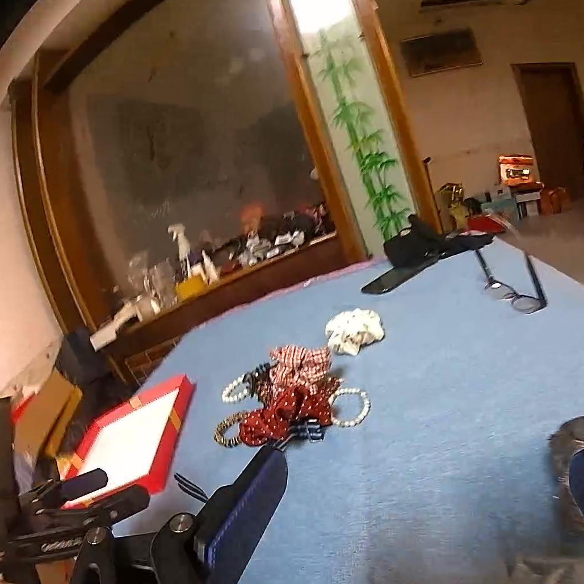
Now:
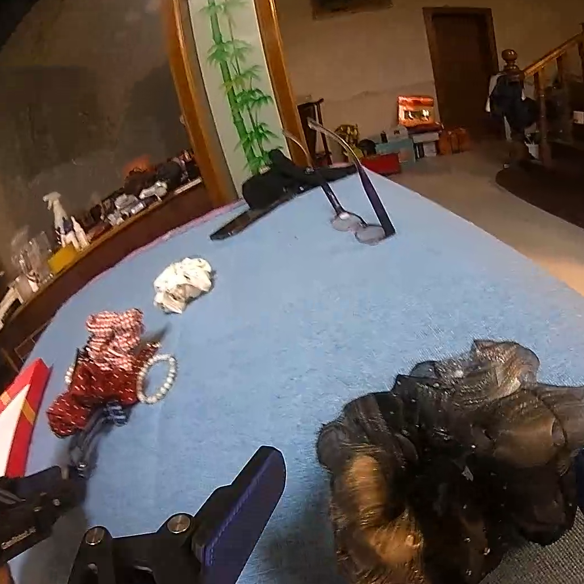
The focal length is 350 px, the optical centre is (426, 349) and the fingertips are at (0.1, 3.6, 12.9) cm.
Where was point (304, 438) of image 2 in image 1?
[511, 454]
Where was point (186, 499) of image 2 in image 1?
[408, 501]
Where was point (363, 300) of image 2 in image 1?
[535, 359]
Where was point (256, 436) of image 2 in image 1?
[466, 453]
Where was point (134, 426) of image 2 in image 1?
[332, 443]
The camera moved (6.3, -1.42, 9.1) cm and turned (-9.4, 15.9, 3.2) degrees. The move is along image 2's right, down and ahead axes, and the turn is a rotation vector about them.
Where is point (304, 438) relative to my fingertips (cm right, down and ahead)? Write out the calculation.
Same point in image 1: (511, 454)
Lens distortion: too large to triangulate
Estimated depth ≈ 19.2 cm
Right of the camera ≈ -7.2 cm
Down from the camera ≈ 5.2 cm
Offset = (right, down, depth) - fingertips = (-7.2, 5.2, 19.2) - (0.1, 3.6, 12.9) = (-7.3, 1.6, 6.3) cm
Would closing now pinch that exact spot? no
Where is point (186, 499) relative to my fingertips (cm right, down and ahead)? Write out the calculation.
Same point in image 1: (408, 501)
Lens distortion: too large to triangulate
Estimated depth ≈ 16.4 cm
Right of the camera ≈ -14.9 cm
Down from the camera ≈ 9.2 cm
Offset = (right, down, depth) - fingertips = (-14.9, 9.2, 16.4) - (0.1, 3.6, 12.9) = (-15.0, 5.6, 3.5) cm
Would closing now pinch that exact spot? no
